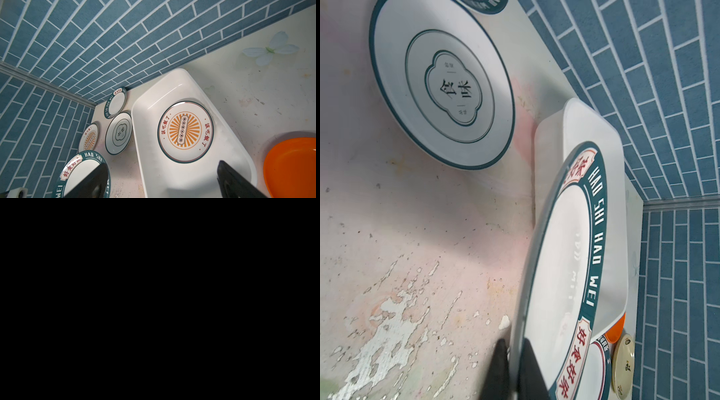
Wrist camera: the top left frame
Is the fingertip distance to the white glossy plastic bin located at [171, 176] shorter than 50 cm?
=> Yes
